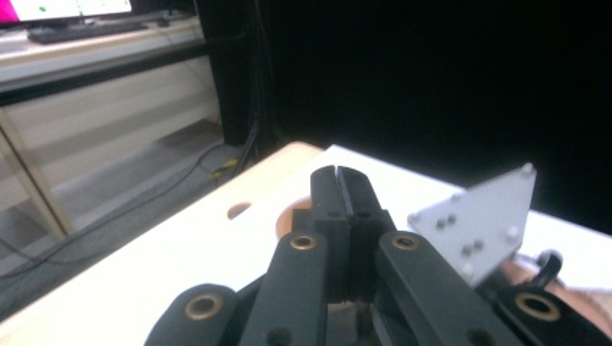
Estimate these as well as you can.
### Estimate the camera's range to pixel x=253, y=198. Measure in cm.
55.2 centimeters.

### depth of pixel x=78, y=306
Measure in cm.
37.6 centimeters.

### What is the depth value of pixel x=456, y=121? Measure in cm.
92.1 centimeters.

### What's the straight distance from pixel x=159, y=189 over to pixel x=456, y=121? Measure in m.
1.441 meters.

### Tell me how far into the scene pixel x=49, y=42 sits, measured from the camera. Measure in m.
1.199 meters.

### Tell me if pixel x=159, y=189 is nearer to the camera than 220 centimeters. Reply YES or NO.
YES.

